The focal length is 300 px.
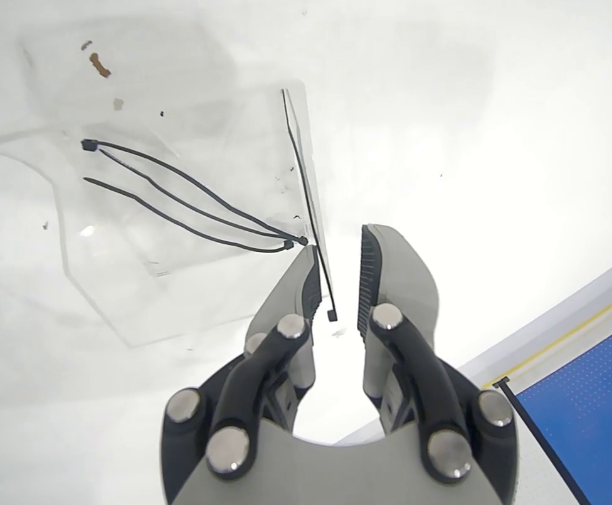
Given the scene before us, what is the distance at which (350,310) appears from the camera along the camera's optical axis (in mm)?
216

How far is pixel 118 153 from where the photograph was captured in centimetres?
12.1

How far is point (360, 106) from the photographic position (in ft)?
0.425

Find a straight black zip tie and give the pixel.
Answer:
[302,180]

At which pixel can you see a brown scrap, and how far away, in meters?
(98,64), 0.101 meters

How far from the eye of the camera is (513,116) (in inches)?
5.80

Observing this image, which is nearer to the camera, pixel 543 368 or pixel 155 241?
pixel 155 241

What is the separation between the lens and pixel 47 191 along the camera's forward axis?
12.3cm

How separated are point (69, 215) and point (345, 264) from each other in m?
0.143

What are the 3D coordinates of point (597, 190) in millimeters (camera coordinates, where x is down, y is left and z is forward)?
(-47, -222, 199)

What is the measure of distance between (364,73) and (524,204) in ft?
0.496

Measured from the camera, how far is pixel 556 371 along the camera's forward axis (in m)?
2.190

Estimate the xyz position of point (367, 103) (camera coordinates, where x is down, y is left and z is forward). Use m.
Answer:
(-0.066, -0.028, 0.129)

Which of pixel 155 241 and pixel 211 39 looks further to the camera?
pixel 155 241

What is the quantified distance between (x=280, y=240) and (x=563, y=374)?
3.054m

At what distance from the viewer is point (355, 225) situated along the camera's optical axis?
0.170m

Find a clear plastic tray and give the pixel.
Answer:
(111, 281)

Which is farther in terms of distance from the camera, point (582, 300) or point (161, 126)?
point (582, 300)

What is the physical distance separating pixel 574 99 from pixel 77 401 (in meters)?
0.375

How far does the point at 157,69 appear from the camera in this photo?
10.6cm
